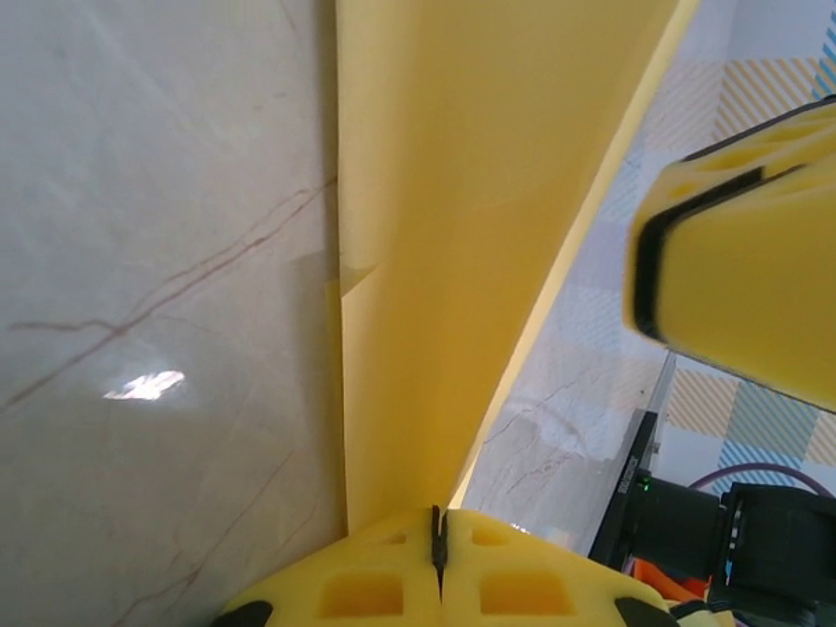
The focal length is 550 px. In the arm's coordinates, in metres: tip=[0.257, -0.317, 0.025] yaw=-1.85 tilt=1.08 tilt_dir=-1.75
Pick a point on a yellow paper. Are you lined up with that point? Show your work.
Yellow paper: at (491, 114)
Going straight down, the gripper lands at: (393, 523)
Gap right in the picture ≈ 0.011 m
Gap up in the picture ≈ 0.068 m
Picture right, in the arm's axes = (cos(yaw), sin(yaw)) = (cos(-1.85), sin(-1.85)) = (-0.276, -0.961)
Picture up, in the arm's axes = (-sin(yaw), cos(yaw)) = (0.961, -0.276)
Move = gap right × picture right + gap up × picture up = 0.011 × (-0.276, -0.961) + 0.068 × (0.961, -0.276) = (0.062, -0.029) m
Goal = tip + move = (0.257, -0.317) + (0.062, -0.029) = (0.319, -0.346) m
Distance to move = √(0.062² + (-0.029)²) = 0.068 m
Lined up (within 0.02 m)? 0.068 ≥ 0.02, so no
